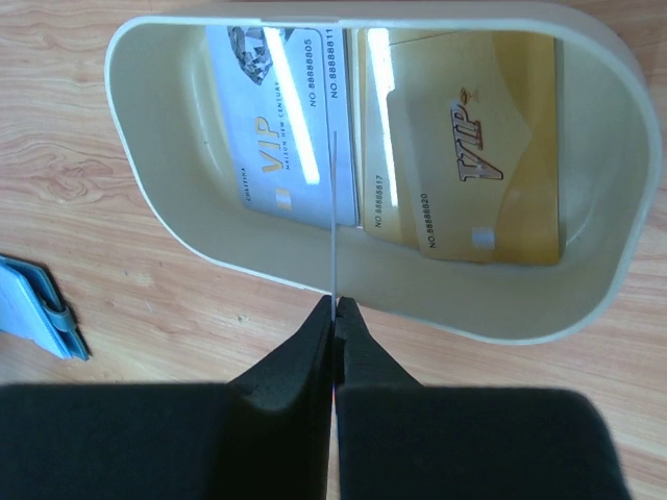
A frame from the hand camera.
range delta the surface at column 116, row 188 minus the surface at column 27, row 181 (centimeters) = -5.1
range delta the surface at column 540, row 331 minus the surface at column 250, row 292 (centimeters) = -13.6
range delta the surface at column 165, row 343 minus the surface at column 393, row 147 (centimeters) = 19.4
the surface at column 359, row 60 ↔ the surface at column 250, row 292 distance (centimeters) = 16.1
